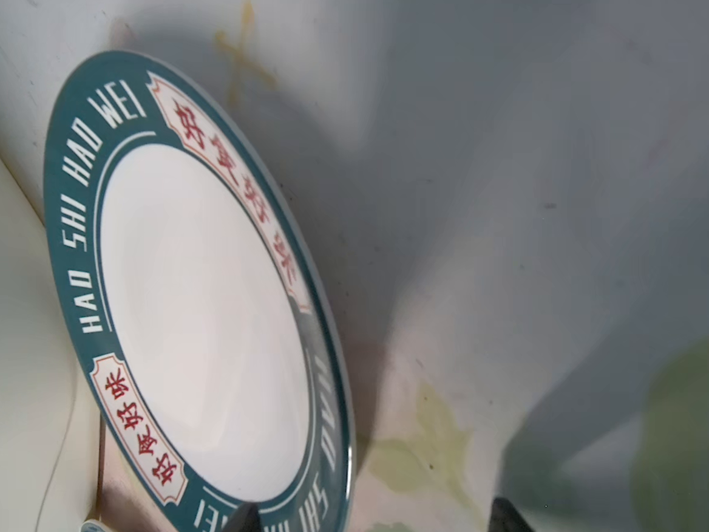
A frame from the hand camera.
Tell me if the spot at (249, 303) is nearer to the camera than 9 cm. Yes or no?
no

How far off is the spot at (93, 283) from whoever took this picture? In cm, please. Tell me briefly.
In this image, the depth of the spot at (93, 283) is roughly 19.8 cm.

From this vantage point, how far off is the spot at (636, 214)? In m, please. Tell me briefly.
The z-distance from the camera to the spot at (636, 214) is 0.071 m.

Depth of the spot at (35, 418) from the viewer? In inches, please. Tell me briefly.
Along the camera's viewing axis, the spot at (35, 418) is 8.1 in out.

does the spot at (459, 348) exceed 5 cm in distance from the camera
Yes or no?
yes

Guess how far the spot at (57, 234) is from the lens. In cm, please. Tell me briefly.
The spot at (57, 234) lies at roughly 19.3 cm from the camera.

